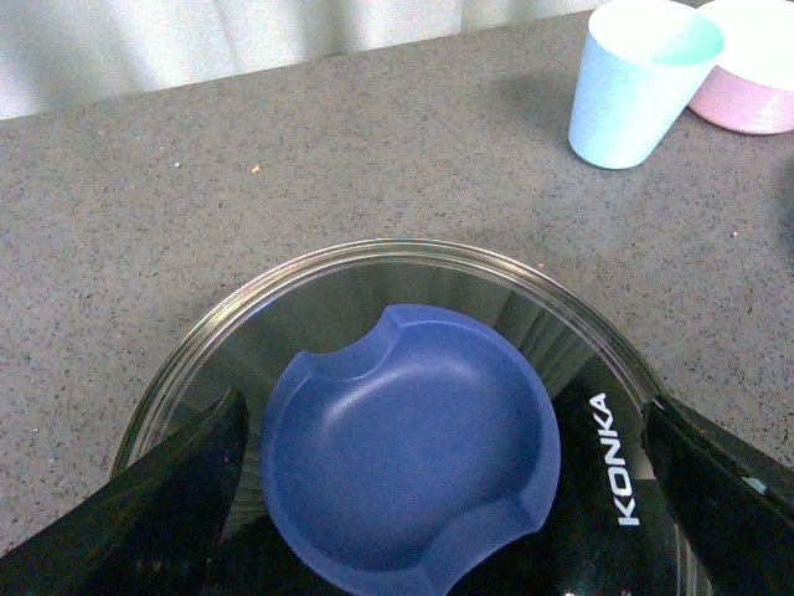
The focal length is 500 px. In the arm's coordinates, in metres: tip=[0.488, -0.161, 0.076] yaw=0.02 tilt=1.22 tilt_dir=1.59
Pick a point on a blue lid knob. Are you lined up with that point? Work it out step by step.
Blue lid knob: at (410, 448)
Where the gripper would land if lowered straight down: (438, 416)
Gap right in the image ≈ -0.006 m
Gap up in the image ≈ -0.006 m
Image right, in the arm's axes = (cos(yaw), sin(yaw)) = (cos(0.02), sin(0.02)) = (1.000, 0.020)
Image up, in the arm's axes = (-sin(yaw), cos(yaw)) = (-0.020, 1.000)
Move = gap right × image right + gap up × image up = -0.006 × (1.000, 0.020) + (-0.006) × (-0.020, 1.000) = (-0.006, -0.006) m
Target = tip + move = (0.488, -0.161) + (-0.006, -0.006) = (0.482, -0.167) m
Length of the move = √((-0.006)² + (-0.006)²) = 0.008 m
Lined up (within 0.02 m)? 0.008 < 0.02, so yes
